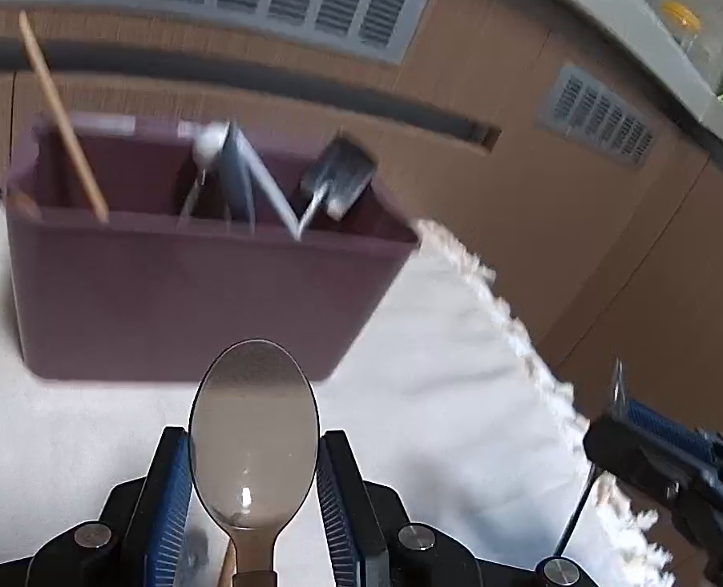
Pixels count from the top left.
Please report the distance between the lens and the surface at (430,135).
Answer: 45.0 cm
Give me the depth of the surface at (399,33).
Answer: 35.9 cm
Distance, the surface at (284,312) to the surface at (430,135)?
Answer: 28.7 cm
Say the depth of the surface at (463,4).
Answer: 36.1 cm
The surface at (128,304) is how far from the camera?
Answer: 19.3 cm
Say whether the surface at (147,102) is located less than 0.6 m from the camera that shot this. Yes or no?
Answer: Yes
